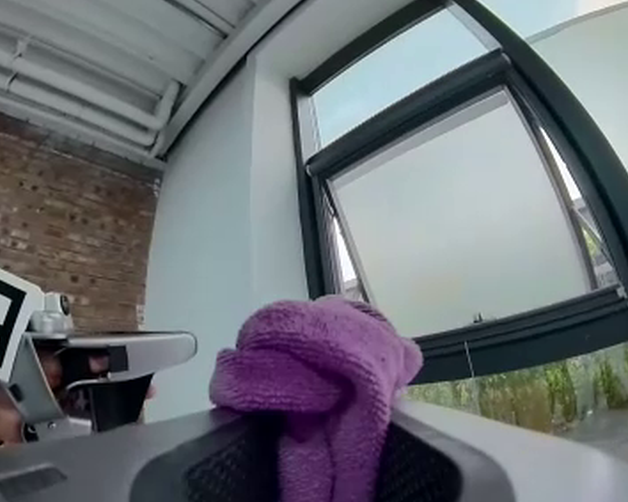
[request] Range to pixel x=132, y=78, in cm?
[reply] 140.9 cm
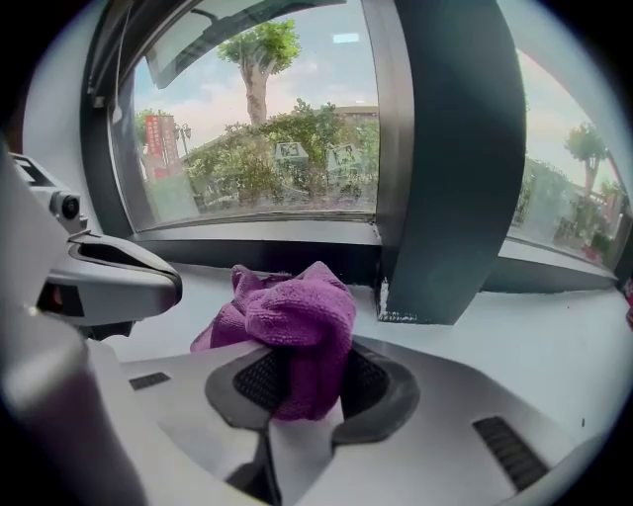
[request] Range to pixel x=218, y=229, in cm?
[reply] 21.2 cm
